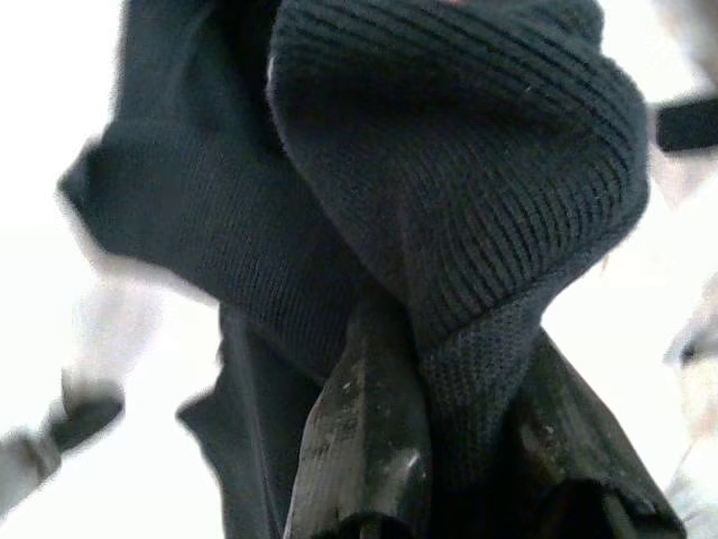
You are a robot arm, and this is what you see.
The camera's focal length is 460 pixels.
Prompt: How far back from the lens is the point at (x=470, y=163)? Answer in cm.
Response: 6 centimetres.

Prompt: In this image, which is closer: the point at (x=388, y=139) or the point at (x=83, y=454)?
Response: The point at (x=388, y=139).

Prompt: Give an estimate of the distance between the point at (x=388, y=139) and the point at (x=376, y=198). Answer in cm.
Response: 1 centimetre.

